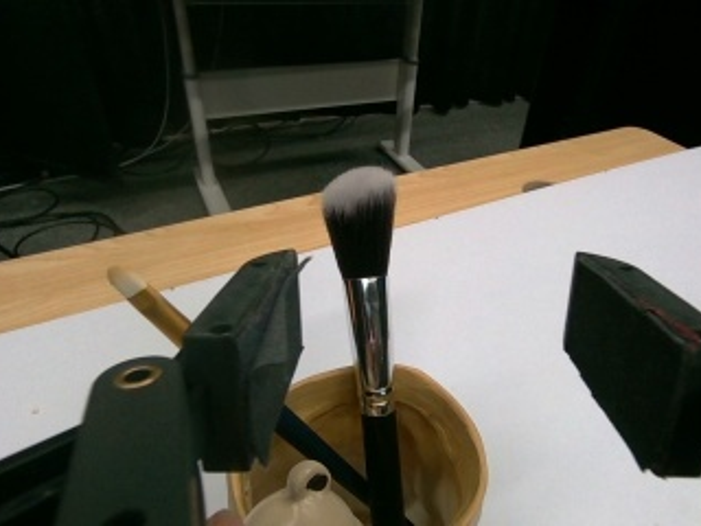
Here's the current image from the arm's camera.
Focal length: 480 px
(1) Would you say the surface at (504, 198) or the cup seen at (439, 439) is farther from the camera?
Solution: Checking the surface at (504, 198) against the cup seen at (439, 439), the farther from the camera turns out to be the surface at (504, 198).
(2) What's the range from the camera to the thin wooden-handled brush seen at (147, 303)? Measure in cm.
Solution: The distance between the lens and the thin wooden-handled brush seen at (147, 303) is 14.5 centimeters.
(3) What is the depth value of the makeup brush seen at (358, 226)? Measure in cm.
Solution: The makeup brush seen at (358, 226) appears at a camera distance of 14.7 centimeters.
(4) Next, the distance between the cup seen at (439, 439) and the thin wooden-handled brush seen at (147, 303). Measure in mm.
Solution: Between the cup seen at (439, 439) and the thin wooden-handled brush seen at (147, 303), the distance is 105 millimeters.
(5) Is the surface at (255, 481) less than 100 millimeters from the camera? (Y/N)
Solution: N
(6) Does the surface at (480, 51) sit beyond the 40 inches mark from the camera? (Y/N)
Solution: Y
